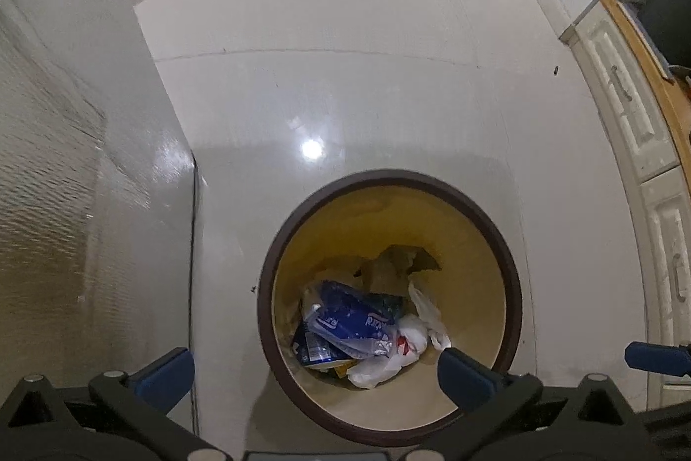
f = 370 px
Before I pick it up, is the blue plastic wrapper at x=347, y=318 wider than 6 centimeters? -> Yes
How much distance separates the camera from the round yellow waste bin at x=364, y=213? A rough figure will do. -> 39 centimeters
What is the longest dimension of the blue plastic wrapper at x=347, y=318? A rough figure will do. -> 12 centimeters
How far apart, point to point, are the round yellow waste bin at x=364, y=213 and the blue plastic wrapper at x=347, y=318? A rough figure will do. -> 13 centimeters
